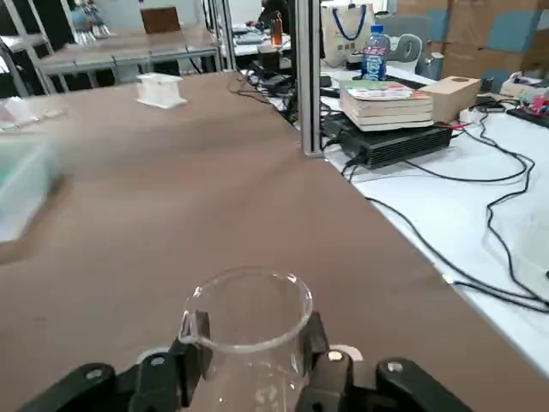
[request] Give me the depth of pixel (34, 270). In inches, please.
[reply] 21.3 inches.
[request] Looking at this photo, would you say pixel (384, 308) is nearer to the camera than pixel (208, 351)?
[reply] No.
[request] How far off is pixel (451, 261) from whoever took this picture, in inches?
[reply] 19.5 inches.
[request] What is the distance between pixel (451, 261) and pixel (213, 364), measured point to point, in inches?
[reply] 18.0 inches.
[request] How far is pixel (180, 190) from me, looking through this camera, in inches?
[reply] 28.7 inches.
[request] From the camera's point of view, which is nearer: pixel (536, 254) or pixel (213, 364)?
[reply] Pixel (213, 364).
